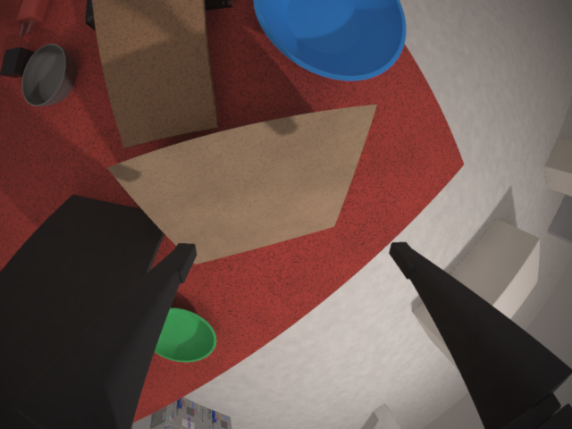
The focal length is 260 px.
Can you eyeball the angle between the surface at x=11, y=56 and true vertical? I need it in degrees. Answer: 90
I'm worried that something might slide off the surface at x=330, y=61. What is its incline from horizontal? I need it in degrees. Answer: 44
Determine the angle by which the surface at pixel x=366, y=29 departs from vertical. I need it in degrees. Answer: 49
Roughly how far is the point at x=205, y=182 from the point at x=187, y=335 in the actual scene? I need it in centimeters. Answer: 22
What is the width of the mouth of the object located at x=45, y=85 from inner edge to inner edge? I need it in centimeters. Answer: 6
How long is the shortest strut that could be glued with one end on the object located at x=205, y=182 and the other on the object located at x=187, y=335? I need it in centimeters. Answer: 5
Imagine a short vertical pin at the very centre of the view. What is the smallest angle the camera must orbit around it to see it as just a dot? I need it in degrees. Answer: 22
